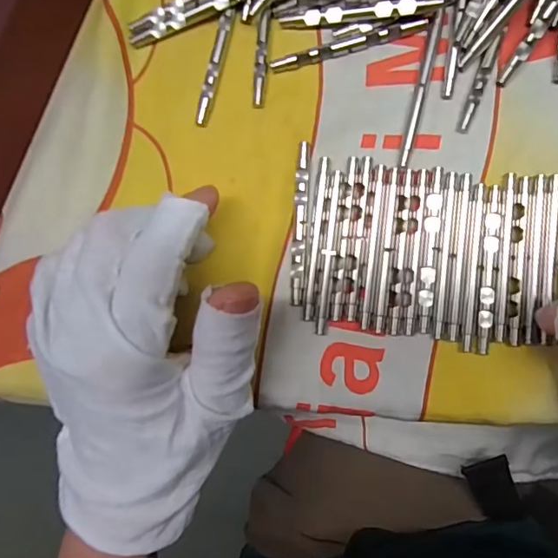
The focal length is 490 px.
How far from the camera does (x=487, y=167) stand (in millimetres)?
195

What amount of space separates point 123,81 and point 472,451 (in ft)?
0.890

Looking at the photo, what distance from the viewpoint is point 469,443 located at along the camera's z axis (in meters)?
0.286

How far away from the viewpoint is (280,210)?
0.678 ft

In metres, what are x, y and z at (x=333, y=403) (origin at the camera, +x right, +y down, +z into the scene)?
(0.023, 0.052, 0.207)

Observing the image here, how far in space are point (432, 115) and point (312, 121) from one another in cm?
5.1

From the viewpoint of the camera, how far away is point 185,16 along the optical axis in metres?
0.207

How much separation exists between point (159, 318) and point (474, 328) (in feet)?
0.401

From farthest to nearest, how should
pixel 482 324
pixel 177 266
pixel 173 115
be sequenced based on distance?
pixel 173 115, pixel 482 324, pixel 177 266

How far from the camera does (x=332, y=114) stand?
20.4 centimetres

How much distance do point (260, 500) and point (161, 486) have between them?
0.238 metres

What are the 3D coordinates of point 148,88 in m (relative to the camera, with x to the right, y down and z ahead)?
(-0.058, -0.085, 0.217)

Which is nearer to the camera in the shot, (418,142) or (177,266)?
(177,266)

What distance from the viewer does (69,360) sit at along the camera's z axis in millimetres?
167

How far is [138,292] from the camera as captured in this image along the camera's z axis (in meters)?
0.165

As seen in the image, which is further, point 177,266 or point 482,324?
point 482,324

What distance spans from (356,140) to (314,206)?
0.034 metres

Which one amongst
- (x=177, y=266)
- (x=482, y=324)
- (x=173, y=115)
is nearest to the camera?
(x=177, y=266)

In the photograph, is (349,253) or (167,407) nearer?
(167,407)

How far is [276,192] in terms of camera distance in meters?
0.206

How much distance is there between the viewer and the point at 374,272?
0.658 feet

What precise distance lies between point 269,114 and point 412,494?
0.876ft

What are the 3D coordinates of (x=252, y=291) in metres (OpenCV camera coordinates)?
(-0.009, 0.004, 0.164)
